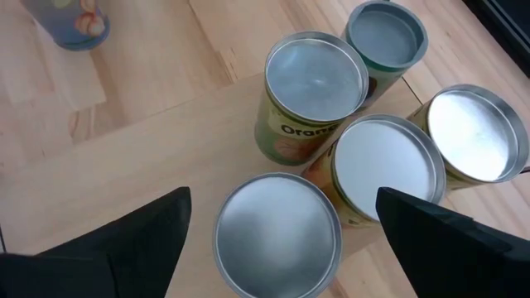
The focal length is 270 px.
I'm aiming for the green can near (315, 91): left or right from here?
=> right
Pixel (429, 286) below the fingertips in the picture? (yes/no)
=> Yes.
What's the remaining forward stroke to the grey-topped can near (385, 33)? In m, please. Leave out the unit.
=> 0.139
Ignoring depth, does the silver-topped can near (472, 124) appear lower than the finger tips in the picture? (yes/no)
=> No.
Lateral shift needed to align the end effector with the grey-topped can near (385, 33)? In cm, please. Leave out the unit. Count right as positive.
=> 8.7
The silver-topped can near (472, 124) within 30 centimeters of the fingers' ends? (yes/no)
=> Yes.
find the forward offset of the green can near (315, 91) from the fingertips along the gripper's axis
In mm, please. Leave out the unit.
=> 76
